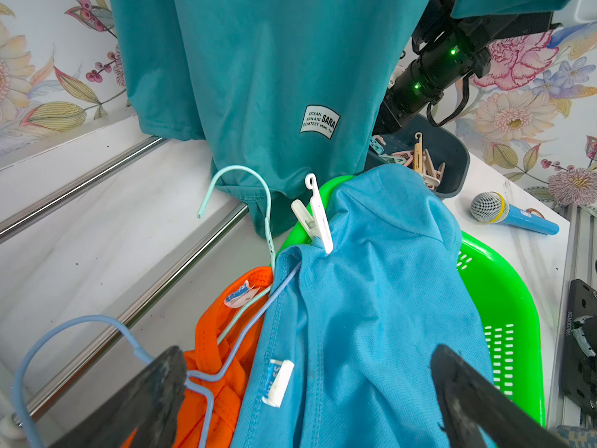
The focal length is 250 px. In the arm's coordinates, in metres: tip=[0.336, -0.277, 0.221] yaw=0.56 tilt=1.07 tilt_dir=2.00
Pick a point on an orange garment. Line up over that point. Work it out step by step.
Orange garment: pixel (206, 357)
Going straight down, the gripper lands at: (280, 376)
Offset right in the image ≈ -0.048 m
Offset up in the image ≈ 0.010 m
Image right, in the arm's axes = (cos(yaw), sin(yaw)) = (cos(0.56), sin(0.56)) = (0.847, 0.531)
Image up, in the arm's axes = (-sin(yaw), cos(yaw)) = (-0.531, 0.847)
Move = offset right * image right + offset up * image up = -0.048 * (0.847, 0.531) + 0.010 * (-0.531, 0.847) = (-0.046, -0.017) m
New position = tip + move = (0.336, -0.277) + (-0.046, -0.017) = (0.290, -0.294) m
Distance to move = sqrt((-0.046)^2 + (-0.017)^2) = 0.049 m
Lined up before moving (within 0.02 m)? 0.049 >= 0.02, so no
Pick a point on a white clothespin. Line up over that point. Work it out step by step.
White clothespin: pixel (313, 223)
Going straight down, the gripper lands at: (280, 376)
Offset right in the image ≈ 0.027 m
Offset up in the image ≈ 0.122 m
Image right, in the arm's axes = (cos(yaw), sin(yaw)) = (cos(0.56), sin(0.56)) = (0.847, 0.531)
Image up, in the arm's axes = (-sin(yaw), cos(yaw)) = (-0.531, 0.847)
Move = offset right * image right + offset up * image up = 0.027 * (0.847, 0.531) + 0.122 * (-0.531, 0.847) = (-0.042, 0.118) m
New position = tip + move = (0.336, -0.277) + (-0.042, 0.118) = (0.294, -0.159) m
Distance to move = sqrt((-0.042)^2 + 0.118^2) = 0.125 m
Lined up before moving (within 0.02 m)? 0.125 >= 0.02, so no
